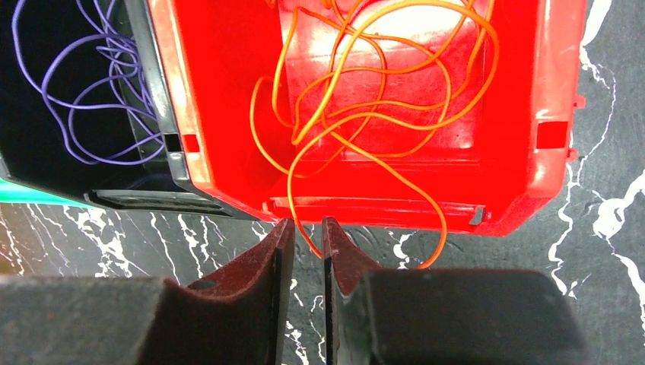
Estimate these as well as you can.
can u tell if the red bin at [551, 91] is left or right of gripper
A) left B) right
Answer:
B)
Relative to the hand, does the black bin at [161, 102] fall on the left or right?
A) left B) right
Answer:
A)
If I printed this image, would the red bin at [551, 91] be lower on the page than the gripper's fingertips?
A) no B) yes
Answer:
A)
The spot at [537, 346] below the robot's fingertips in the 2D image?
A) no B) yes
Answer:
B)
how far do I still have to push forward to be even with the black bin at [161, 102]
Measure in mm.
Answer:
17 mm
